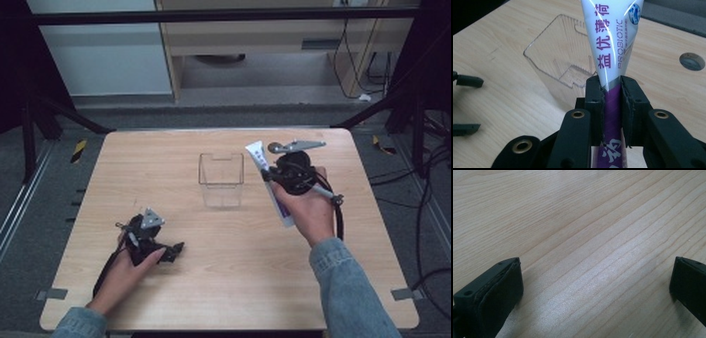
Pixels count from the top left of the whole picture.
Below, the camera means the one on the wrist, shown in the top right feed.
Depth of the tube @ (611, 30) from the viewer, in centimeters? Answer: 9.1 cm
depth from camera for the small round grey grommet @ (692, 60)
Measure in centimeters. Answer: 33.7 cm
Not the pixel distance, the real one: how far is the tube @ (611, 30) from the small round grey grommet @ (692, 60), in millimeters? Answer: 314 mm
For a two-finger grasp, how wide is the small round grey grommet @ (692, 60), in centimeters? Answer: 5.0 cm
